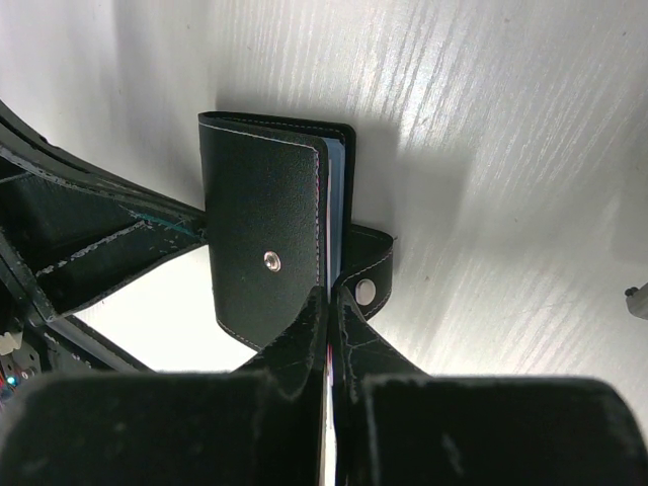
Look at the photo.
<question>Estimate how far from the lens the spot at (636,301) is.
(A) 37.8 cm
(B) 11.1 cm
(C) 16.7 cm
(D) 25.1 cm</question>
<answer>B</answer>
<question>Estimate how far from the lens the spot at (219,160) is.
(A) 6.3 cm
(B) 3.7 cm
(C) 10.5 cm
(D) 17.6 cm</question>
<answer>D</answer>
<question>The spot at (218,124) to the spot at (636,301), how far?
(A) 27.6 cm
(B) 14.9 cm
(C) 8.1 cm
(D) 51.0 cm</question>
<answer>B</answer>
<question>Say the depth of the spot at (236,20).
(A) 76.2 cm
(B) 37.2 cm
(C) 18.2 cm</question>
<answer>C</answer>
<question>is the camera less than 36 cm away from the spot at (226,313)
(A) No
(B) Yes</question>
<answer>B</answer>
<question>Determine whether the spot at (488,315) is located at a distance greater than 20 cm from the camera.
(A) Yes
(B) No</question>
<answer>B</answer>
